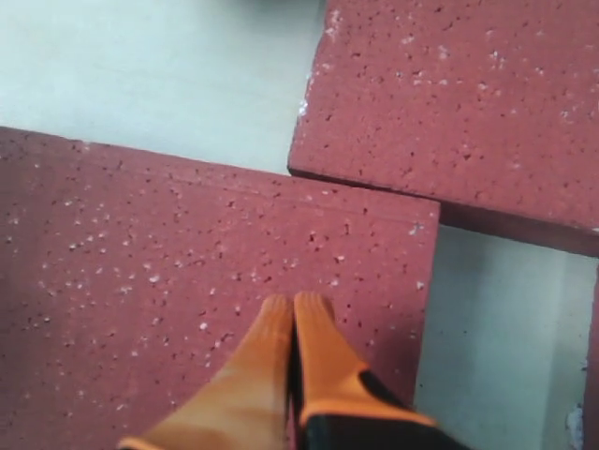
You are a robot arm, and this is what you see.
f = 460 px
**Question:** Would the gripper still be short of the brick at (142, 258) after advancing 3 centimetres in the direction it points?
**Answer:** Yep.

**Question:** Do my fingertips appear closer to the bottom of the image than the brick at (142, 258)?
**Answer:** Yep.

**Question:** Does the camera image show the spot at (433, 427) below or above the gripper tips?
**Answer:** Below.

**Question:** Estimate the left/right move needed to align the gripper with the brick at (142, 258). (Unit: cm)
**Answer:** Left: 5.3 centimetres.

